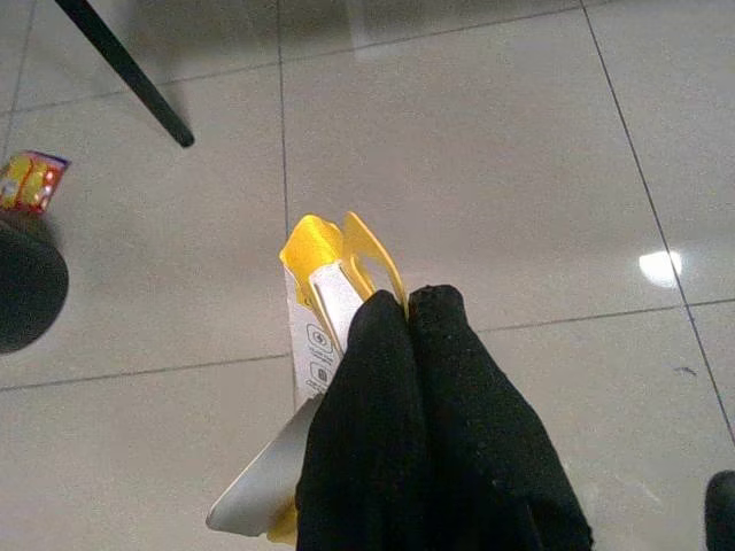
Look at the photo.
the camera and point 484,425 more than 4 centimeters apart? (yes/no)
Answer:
Yes
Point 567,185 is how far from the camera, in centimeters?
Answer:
70.7 centimeters
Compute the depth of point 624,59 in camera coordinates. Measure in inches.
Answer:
30.5 inches
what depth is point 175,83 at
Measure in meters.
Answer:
0.872 meters
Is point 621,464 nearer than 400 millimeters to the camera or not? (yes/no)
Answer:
No
